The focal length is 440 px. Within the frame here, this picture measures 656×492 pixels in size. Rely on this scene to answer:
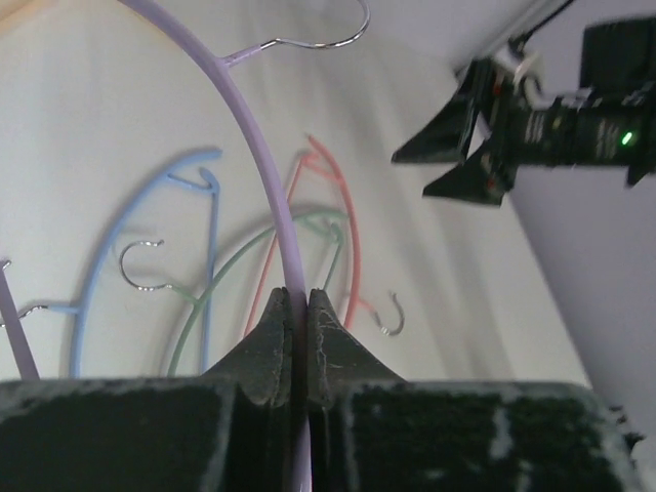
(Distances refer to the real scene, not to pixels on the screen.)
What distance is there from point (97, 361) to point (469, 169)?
39.6 cm

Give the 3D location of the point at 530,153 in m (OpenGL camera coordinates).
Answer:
(0.184, 0.084, -0.408)

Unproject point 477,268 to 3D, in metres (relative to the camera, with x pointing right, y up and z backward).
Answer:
(0.230, -0.034, -0.694)

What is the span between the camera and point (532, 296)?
29.35 inches

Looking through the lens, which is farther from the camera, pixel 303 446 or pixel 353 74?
pixel 353 74

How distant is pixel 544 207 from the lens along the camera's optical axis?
0.856m

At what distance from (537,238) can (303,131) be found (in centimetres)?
52.5

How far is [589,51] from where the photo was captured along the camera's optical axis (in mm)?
372

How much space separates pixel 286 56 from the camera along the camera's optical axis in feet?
2.149

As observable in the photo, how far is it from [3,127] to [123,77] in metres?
0.142

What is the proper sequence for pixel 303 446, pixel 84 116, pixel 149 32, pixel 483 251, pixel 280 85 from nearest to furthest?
pixel 303 446 → pixel 84 116 → pixel 149 32 → pixel 280 85 → pixel 483 251

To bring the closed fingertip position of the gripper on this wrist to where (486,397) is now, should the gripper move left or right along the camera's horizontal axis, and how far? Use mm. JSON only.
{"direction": "right", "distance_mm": 21}

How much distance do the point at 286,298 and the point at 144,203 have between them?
0.349 meters

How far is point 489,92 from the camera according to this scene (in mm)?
410

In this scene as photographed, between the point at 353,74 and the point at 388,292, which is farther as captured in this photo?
the point at 353,74

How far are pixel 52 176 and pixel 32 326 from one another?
5.54 inches

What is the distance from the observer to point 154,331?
1.262 ft

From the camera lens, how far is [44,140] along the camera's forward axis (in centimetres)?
40.0

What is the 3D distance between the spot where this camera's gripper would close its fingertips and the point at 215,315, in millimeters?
296

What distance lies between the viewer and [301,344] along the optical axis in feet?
0.323

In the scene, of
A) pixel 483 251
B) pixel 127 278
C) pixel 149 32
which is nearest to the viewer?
pixel 127 278

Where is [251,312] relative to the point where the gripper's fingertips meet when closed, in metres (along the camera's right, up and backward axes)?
(-0.069, -0.049, -0.295)

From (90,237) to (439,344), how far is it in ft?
1.398

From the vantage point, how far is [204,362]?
397 mm

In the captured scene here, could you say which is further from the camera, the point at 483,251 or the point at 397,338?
the point at 483,251

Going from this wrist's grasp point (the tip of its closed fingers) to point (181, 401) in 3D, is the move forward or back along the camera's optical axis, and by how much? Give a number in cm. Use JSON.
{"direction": "back", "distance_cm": 11.6}

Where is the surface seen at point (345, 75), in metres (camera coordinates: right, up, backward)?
(0.029, 0.279, -0.723)
